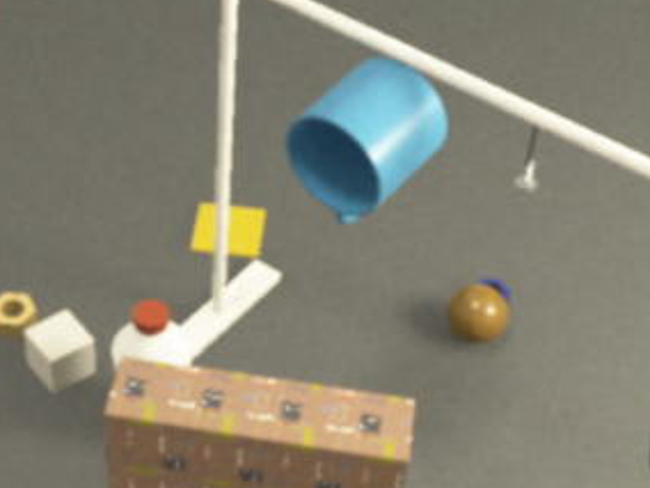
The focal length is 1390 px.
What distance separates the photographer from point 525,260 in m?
1.44

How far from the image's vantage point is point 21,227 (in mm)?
1413

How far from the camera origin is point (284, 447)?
0.90 metres

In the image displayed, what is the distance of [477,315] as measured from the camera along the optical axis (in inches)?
51.59

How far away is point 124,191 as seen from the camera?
1465mm

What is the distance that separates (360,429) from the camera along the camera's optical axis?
903mm

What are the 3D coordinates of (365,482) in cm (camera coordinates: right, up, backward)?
(2.6, -15.6, -90.9)

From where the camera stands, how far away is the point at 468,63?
1.67m

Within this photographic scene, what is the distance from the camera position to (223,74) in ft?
3.71

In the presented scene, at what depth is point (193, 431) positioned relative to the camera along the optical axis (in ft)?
2.94

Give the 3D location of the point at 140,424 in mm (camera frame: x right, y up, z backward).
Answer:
(-120, -118, -897)
